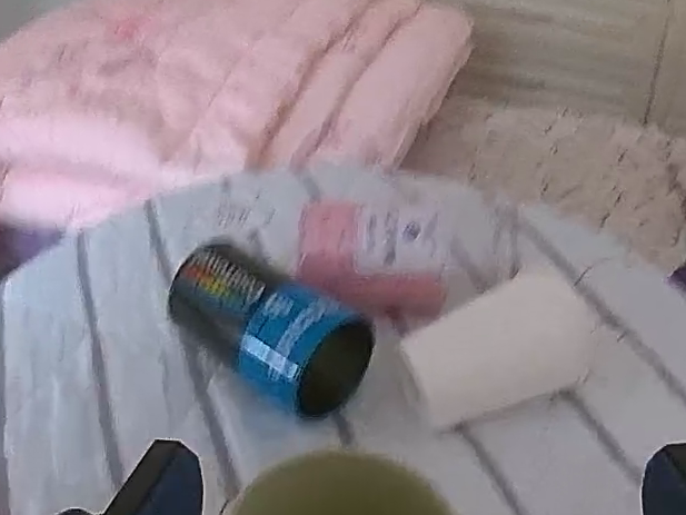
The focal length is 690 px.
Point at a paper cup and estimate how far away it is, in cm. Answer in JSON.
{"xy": [519, 343], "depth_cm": 34.7}
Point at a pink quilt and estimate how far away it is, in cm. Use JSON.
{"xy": [174, 76], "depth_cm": 110.8}
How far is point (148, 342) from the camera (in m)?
0.40
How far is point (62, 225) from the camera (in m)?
0.98
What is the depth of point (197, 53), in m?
1.18
